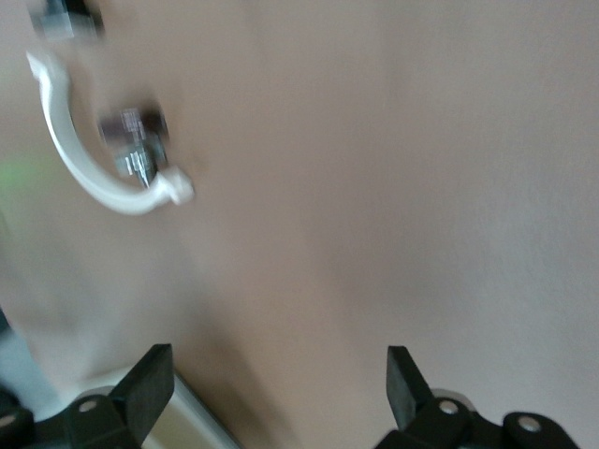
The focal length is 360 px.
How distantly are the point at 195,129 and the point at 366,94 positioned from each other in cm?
16.4

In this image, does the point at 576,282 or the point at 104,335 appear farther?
the point at 104,335

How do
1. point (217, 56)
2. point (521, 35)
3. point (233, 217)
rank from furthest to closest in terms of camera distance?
point (233, 217)
point (217, 56)
point (521, 35)

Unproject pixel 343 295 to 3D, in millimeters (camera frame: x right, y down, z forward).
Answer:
(41, 66, 361)

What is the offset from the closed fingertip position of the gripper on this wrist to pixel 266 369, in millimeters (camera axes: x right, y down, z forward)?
(-36, 119, 303)

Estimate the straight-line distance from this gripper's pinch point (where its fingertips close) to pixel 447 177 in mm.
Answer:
189

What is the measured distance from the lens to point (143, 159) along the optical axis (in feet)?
1.179

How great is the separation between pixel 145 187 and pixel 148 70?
12.0 centimetres

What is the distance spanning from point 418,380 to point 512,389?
0.283 meters

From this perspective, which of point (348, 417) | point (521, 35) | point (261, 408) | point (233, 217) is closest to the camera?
point (521, 35)

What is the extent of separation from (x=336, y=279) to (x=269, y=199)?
0.332 feet

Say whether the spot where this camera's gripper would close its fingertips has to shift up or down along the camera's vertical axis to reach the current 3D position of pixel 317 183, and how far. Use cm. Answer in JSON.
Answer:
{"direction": "up", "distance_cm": 10.1}

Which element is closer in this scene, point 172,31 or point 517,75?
point 517,75

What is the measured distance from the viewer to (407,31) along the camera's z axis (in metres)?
0.238

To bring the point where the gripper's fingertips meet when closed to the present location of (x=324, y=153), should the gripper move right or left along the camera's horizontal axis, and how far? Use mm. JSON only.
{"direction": "right", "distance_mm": 28}

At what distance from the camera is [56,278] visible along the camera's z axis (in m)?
0.574

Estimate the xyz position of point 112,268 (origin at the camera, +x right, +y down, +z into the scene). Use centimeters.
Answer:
(-26.2, 5.6, 49.9)

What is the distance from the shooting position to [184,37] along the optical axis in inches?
11.85

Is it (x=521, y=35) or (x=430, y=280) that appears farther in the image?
(x=430, y=280)

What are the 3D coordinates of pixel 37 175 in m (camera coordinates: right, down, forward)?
(-0.344, -0.069, 0.467)

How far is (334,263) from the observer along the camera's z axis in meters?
0.347

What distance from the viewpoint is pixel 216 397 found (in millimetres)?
549

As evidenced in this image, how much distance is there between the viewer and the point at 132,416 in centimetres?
11.5

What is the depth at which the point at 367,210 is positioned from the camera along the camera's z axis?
1.014 feet

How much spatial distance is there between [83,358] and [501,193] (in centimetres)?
73.7

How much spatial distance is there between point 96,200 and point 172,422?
35.6 cm

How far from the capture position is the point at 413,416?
0.115 metres
